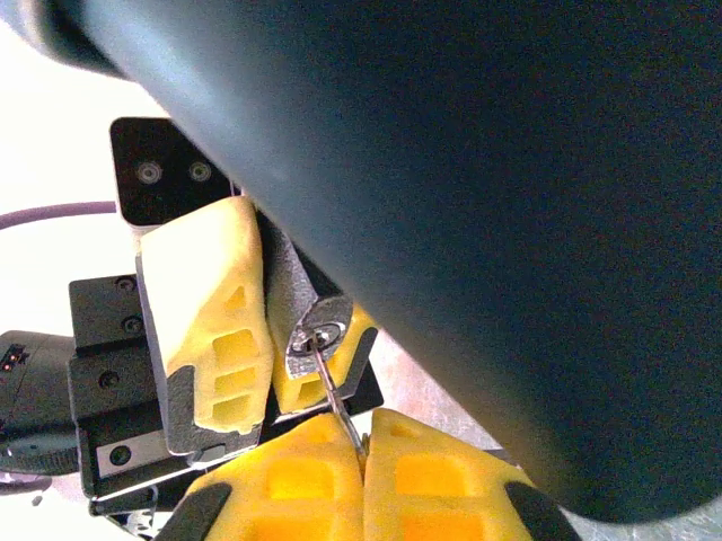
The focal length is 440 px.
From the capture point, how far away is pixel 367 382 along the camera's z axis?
158 millimetres

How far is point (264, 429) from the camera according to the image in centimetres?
13.6

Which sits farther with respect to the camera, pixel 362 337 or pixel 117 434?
pixel 117 434

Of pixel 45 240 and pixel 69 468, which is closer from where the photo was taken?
pixel 69 468

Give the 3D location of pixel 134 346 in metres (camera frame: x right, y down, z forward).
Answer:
(-0.075, 0.026, 0.143)

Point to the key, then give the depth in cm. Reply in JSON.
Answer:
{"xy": [343, 415], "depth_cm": 8.6}

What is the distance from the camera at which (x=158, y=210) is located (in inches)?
6.38

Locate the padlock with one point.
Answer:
(307, 329)

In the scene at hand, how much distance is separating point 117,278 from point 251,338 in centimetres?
7.4

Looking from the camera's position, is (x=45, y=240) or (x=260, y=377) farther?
(x=45, y=240)

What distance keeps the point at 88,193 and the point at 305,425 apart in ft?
2.076

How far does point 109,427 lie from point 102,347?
0.025 metres

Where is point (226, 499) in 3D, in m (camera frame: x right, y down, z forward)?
(-0.019, 0.032, 0.059)

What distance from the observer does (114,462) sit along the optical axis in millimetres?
135

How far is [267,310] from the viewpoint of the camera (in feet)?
0.316

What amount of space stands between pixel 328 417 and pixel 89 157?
0.642m

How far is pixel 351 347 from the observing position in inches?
4.62

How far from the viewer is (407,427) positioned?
8.1 centimetres

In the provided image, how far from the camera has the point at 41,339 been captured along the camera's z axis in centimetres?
20.5
